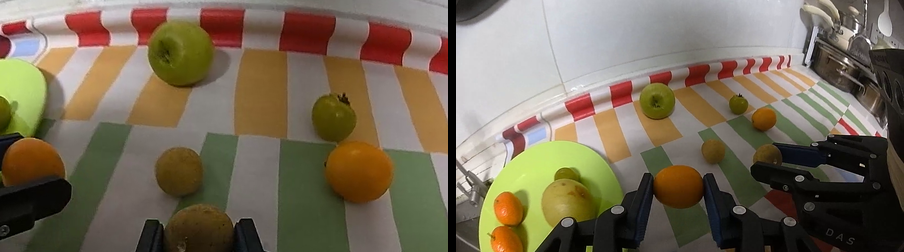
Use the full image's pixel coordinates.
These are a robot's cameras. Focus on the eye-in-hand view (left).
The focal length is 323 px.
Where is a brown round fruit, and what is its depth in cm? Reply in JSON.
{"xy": [198, 240], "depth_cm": 10.6}
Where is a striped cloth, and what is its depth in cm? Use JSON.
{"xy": [429, 201], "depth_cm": 15.4}
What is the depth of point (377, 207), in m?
0.157
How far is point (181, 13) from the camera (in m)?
0.262
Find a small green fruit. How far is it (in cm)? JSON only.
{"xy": [334, 117], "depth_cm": 18.2}
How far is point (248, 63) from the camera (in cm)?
26.0
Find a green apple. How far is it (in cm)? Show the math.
Location: (180, 53)
Edge pixels: (147, 47), (213, 59)
Apparent size = sqrt((213 - 147)^2 + (59 - 47)^2) = 67 px
True size ≈ 4.9 cm
Distance = focal length * true size / apparent size = 323 * 4.9 / 67 = 23.6 cm
